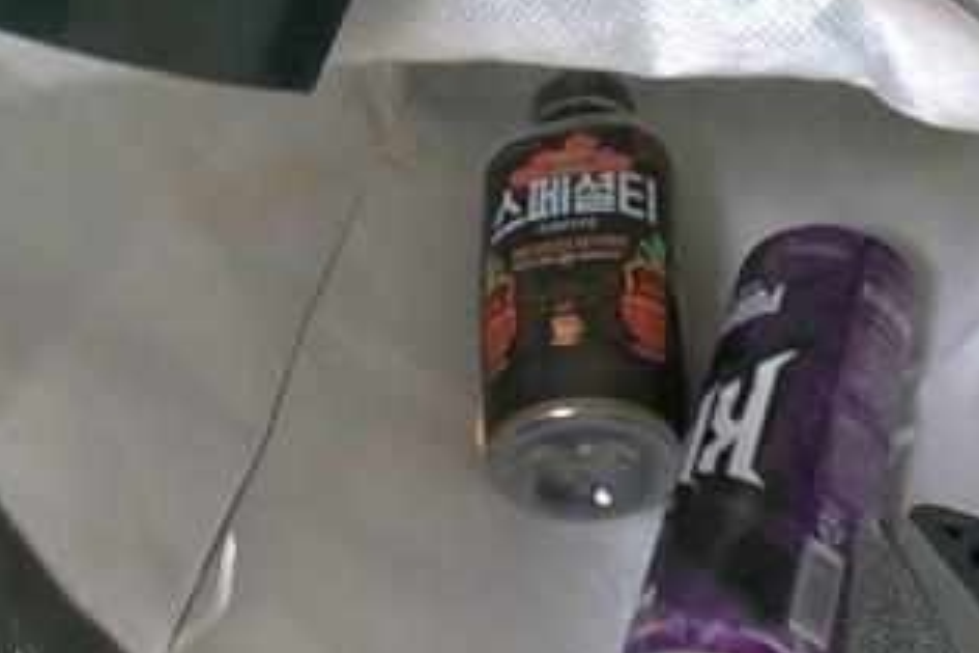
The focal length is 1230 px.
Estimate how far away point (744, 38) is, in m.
0.173
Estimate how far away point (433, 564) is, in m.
0.333
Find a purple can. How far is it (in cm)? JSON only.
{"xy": [741, 623], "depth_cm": 29.2}
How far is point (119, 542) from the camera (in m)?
0.249
